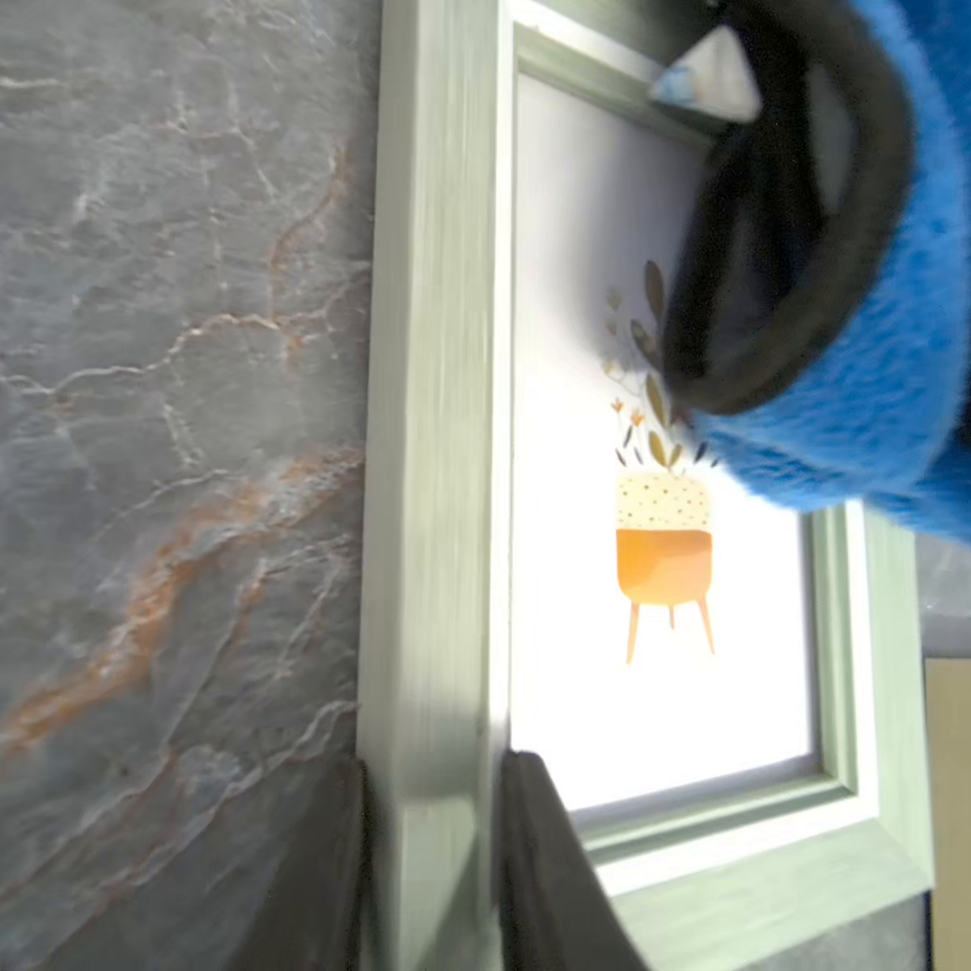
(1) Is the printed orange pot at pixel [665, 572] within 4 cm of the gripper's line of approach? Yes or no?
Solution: no
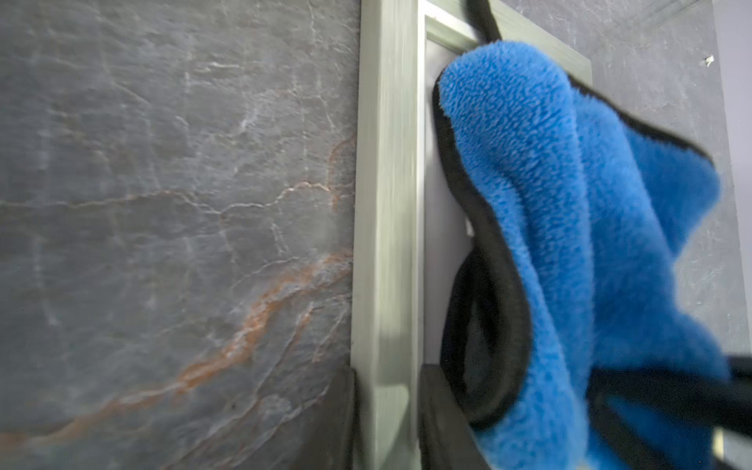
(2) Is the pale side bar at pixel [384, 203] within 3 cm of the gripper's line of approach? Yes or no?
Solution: no
